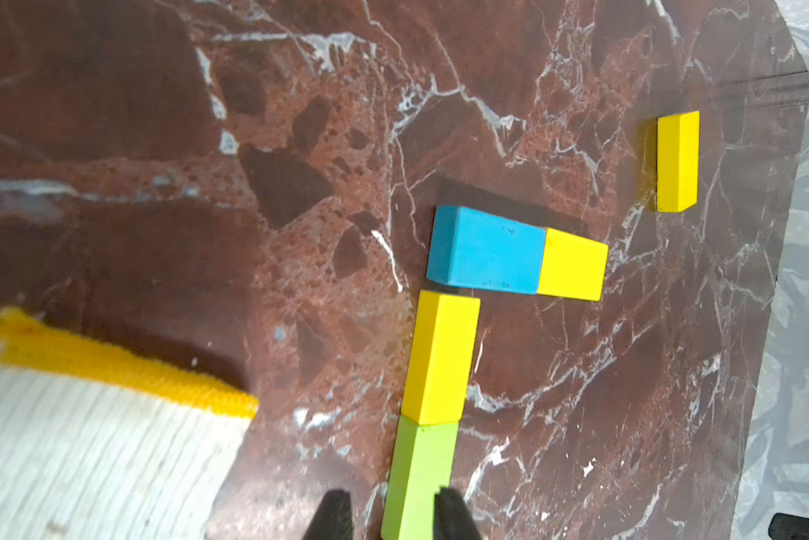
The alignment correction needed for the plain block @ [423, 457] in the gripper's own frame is 1.2 centimeters to the right and 5.4 centimeters down.
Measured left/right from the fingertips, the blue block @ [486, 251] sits 3.9 centimeters to the right.
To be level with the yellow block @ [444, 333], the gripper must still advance 8.1 centimeters.
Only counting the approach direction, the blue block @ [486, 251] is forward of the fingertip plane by 10.1 centimeters.
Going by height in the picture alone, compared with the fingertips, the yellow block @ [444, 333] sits higher.
